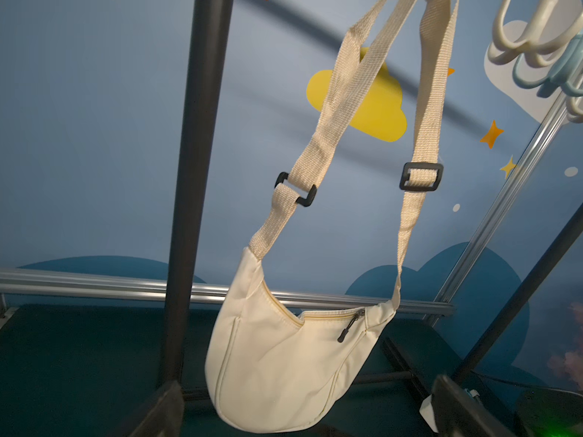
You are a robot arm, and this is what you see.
Prompt: Tell me, which is farther from the gripper's fingertips: the buckle near (413, 165) or the cream bag near (285, 362)?
Response: the cream bag

Prompt: Do the gripper's fingertips sit more than 10 in away from the strap near (337, 116), measured in a straight line?
Response: nope

